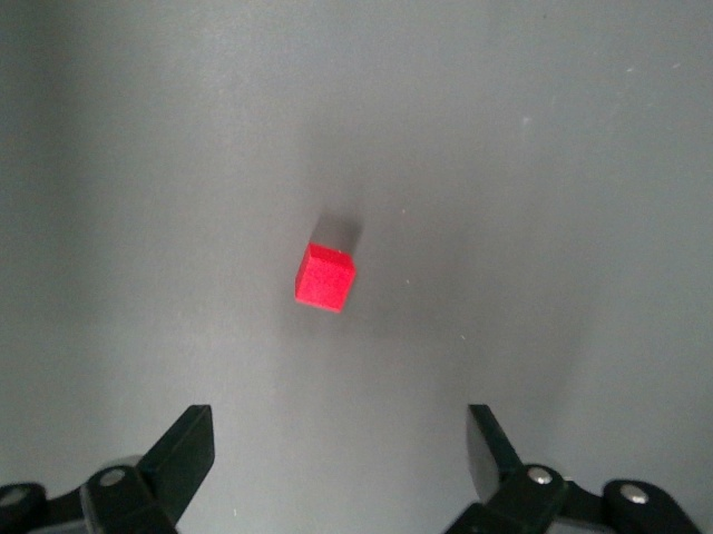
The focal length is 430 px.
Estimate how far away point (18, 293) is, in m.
0.322
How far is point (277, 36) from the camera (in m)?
0.284
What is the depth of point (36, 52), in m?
0.269
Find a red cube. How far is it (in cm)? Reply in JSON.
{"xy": [328, 272], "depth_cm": 31.2}
